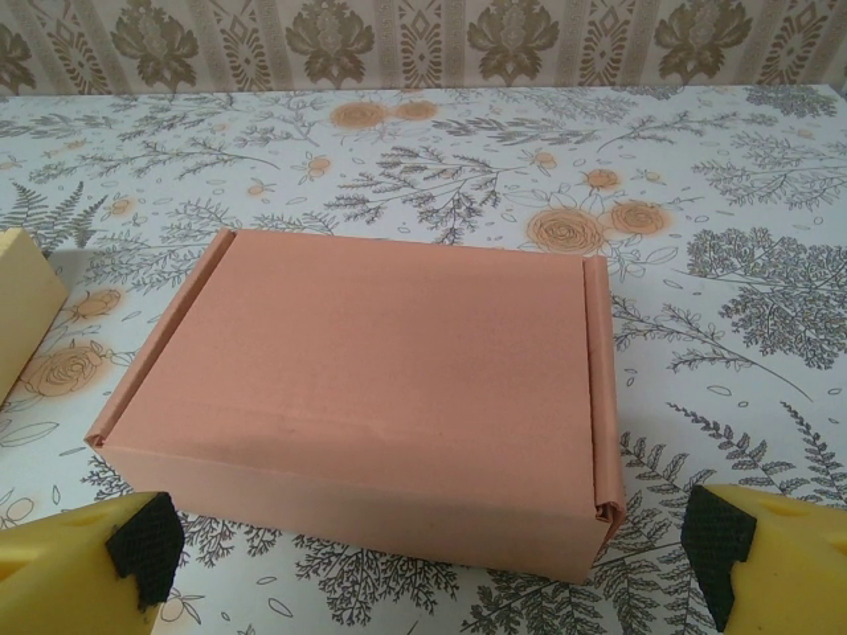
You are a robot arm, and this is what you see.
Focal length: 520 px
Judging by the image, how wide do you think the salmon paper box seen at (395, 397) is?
15.2 cm
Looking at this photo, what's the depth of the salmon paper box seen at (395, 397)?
15.6 cm
